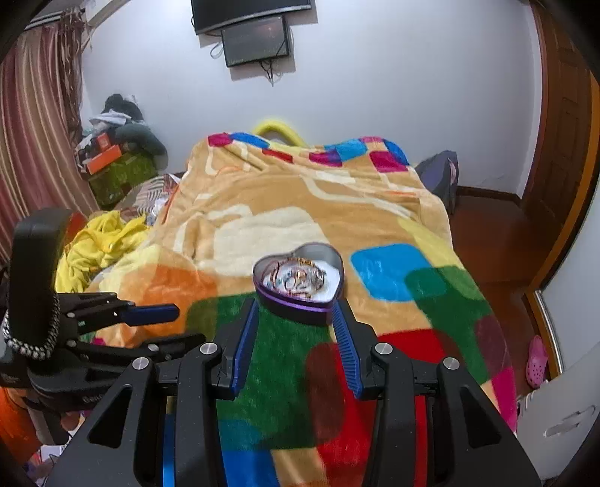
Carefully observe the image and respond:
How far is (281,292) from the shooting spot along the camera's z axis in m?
0.218

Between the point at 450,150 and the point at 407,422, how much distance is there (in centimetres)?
175.0

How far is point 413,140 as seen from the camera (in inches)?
49.48

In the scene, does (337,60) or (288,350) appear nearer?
(288,350)

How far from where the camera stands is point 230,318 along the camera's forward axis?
0.788 feet

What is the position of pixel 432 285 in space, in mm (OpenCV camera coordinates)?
(169, 45, 242)

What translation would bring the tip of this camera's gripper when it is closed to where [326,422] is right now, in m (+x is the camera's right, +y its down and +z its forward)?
(0.026, 0.101, 0.015)

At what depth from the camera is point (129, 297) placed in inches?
8.89

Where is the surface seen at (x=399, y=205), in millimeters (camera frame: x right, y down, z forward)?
(234, -94, 463)

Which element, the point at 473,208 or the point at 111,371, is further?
the point at 473,208

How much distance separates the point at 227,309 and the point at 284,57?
143.9 centimetres

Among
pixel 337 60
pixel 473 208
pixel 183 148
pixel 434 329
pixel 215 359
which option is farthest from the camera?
pixel 183 148

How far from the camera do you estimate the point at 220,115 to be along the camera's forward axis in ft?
4.391

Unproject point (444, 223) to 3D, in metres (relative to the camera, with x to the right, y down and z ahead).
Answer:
(0.355, -0.058, 0.457)

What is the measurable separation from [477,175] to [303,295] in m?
1.858

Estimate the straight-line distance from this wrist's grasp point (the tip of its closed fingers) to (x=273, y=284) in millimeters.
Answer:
115

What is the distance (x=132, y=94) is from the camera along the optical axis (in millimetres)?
1203

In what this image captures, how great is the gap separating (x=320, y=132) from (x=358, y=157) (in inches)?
31.02

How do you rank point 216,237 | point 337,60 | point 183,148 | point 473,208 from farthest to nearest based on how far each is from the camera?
point 183,148 → point 473,208 → point 337,60 → point 216,237

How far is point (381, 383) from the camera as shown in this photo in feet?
0.210

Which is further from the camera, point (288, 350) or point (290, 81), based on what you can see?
point (290, 81)

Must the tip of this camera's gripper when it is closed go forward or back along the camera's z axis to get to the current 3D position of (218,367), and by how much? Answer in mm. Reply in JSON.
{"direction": "back", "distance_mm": 58}

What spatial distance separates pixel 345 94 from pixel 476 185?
122.1 centimetres

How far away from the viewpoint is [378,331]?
0.199 meters

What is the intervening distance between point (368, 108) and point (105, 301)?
1.513 metres

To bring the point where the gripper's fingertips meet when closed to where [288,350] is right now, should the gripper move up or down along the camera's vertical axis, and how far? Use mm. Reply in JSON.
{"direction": "down", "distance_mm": 59}

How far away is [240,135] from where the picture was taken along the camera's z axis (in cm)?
76.6
